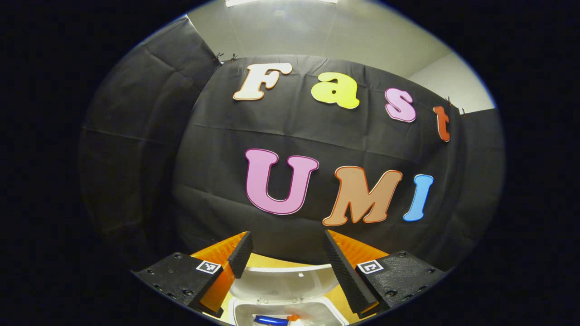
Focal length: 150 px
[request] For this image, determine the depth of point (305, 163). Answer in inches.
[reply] 20.9 inches.
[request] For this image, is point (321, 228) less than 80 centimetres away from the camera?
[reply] Yep.
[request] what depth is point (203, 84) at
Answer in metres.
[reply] 0.585 metres.
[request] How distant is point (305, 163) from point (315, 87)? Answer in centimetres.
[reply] 39.6 centimetres.
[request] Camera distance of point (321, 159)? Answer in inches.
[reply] 20.8 inches.
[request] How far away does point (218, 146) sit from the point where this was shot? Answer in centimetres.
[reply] 58.9 centimetres.
